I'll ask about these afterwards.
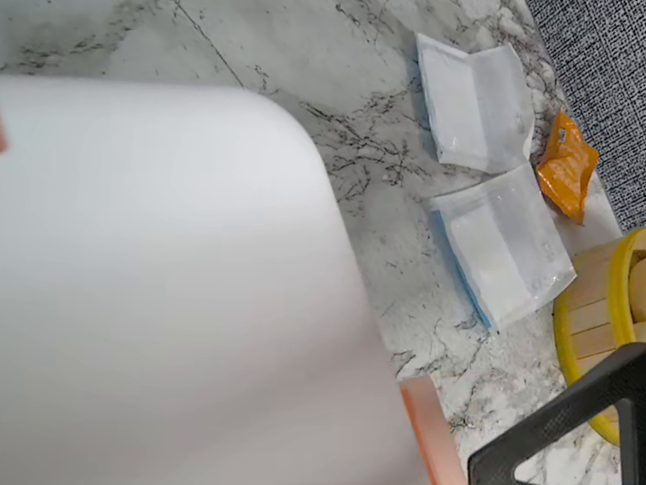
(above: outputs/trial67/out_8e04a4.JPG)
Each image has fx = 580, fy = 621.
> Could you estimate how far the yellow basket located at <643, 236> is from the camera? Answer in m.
0.41 meters
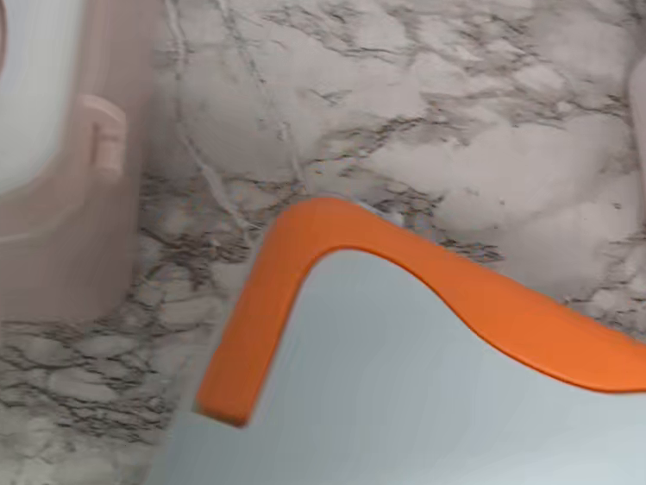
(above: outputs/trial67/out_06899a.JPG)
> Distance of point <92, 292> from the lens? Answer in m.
0.30 meters
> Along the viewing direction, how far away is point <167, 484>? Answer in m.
0.17 meters
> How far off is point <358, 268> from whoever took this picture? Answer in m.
0.20 meters
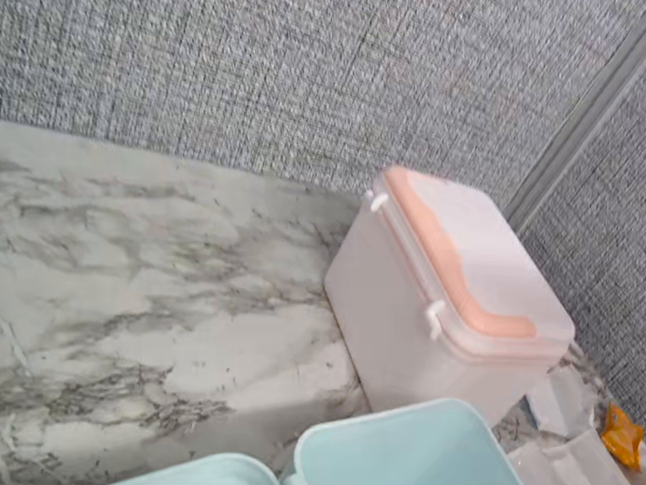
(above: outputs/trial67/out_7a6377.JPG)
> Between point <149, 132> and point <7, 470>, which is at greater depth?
Point <149, 132>
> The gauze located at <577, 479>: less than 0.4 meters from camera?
No
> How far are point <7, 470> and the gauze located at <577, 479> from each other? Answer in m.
0.49 meters
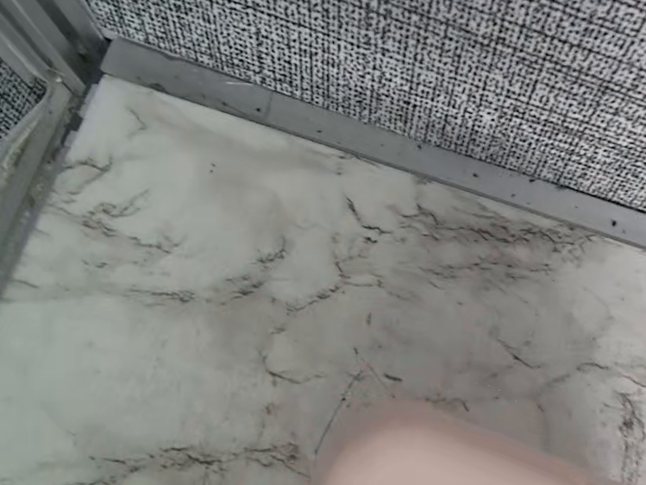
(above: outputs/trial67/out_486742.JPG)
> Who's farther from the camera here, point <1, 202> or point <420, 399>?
Point <1, 202>
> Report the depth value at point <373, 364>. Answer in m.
0.31 meters
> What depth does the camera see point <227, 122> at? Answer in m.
0.35 meters
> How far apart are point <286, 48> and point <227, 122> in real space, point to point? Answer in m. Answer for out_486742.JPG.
0.05 meters
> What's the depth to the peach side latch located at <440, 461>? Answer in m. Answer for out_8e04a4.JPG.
0.16 meters
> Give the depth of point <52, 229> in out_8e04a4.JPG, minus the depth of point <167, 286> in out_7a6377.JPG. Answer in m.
-0.41 meters
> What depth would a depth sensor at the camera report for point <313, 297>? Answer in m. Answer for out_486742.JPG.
0.32 meters
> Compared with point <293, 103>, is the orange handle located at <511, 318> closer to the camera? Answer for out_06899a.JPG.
Yes
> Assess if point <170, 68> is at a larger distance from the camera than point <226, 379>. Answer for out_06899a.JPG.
Yes
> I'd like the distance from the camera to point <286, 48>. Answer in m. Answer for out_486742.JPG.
0.34 meters
